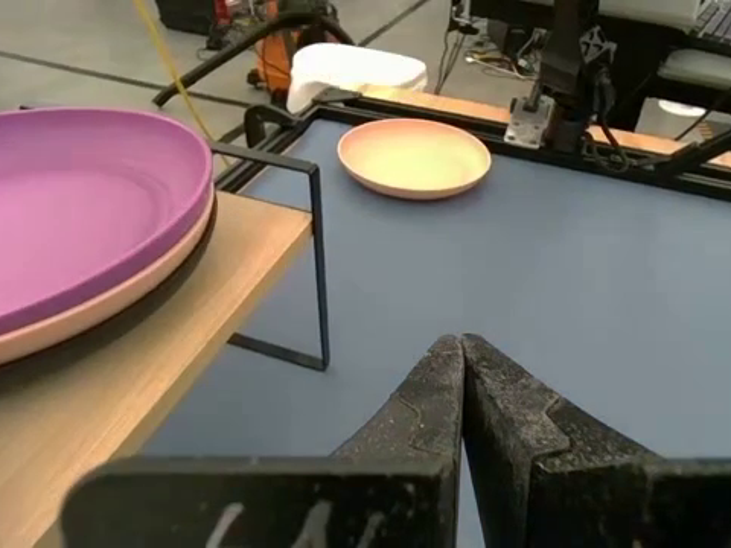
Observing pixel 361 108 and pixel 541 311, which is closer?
pixel 541 311

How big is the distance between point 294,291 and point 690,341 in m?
0.36

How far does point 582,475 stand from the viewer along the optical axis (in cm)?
4.5

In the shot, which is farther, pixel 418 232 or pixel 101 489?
pixel 418 232

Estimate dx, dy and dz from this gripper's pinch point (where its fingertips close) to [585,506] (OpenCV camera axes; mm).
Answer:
(-1, 1, -65)

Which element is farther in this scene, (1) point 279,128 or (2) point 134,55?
(2) point 134,55

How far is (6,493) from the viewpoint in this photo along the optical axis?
172mm

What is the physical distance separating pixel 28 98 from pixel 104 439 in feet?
10.89

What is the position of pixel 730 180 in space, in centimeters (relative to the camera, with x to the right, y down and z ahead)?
(50.0, -12.9, 62.5)

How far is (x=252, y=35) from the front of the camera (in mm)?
2675

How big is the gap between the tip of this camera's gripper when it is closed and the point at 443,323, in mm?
331

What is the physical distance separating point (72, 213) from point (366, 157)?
0.44 m

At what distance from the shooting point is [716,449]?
33.3cm

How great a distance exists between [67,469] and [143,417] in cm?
2.8

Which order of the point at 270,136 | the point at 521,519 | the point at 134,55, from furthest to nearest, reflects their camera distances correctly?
1. the point at 134,55
2. the point at 270,136
3. the point at 521,519

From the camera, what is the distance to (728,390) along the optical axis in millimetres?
373

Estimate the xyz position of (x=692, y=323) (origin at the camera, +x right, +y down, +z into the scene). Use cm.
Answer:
(30.8, 4.7, 43.3)

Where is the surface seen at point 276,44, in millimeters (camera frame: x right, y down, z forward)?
(-482, -1261, 2779)

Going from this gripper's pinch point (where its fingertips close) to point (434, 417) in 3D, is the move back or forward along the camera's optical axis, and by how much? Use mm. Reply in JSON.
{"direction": "back", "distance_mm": 40}

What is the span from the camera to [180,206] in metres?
0.25

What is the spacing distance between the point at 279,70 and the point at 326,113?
2.29 metres

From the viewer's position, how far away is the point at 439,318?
0.44 metres

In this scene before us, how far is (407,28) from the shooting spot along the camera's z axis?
145.37 inches

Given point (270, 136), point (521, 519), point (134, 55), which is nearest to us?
point (521, 519)

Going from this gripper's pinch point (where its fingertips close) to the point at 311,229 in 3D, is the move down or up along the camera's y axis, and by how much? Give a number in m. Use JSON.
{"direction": "up", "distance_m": 0.047}

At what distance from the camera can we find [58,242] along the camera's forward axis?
0.817ft

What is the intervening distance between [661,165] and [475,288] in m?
0.37
